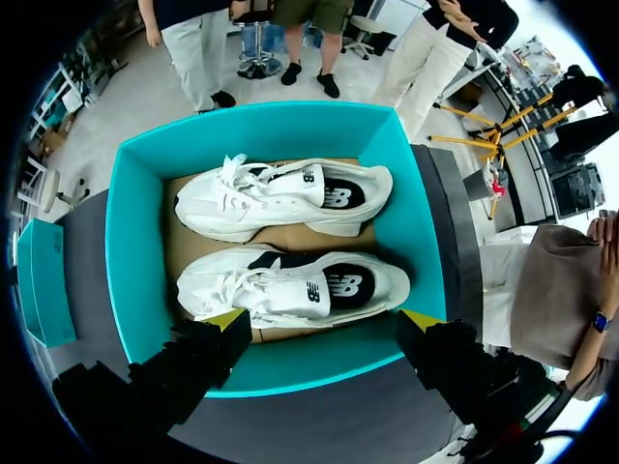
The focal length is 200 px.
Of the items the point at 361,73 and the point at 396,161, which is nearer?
the point at 396,161

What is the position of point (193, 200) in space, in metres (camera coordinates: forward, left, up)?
(0.213, 0.163, 0.046)

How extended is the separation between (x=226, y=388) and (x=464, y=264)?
495 millimetres

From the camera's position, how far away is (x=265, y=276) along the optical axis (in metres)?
0.195

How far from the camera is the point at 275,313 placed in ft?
0.634

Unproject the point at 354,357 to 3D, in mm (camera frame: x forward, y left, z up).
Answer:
(192, -32, -129)

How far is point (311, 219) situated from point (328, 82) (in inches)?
59.16

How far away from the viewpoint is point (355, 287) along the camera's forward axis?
0.232 meters

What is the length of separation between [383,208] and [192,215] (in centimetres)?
26.2

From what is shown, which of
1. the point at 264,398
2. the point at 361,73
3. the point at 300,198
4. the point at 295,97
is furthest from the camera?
the point at 361,73

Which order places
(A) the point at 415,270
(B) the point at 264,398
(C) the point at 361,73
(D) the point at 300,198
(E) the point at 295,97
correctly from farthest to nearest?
(C) the point at 361,73, (E) the point at 295,97, (B) the point at 264,398, (A) the point at 415,270, (D) the point at 300,198

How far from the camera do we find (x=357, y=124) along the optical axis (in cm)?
24.4

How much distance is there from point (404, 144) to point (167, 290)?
1.319 feet

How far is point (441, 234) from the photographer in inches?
14.97

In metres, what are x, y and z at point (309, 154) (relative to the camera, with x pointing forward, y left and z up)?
(0.310, 0.026, 0.136)

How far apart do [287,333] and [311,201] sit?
0.196 m

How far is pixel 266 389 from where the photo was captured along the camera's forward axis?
14.6cm

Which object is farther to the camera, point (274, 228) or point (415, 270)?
point (274, 228)

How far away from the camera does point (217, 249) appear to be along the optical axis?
275mm

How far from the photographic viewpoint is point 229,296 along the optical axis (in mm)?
191

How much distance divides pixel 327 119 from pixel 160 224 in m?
0.302

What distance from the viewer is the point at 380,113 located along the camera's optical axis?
0.737 feet

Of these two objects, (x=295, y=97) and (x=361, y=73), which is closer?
(x=295, y=97)
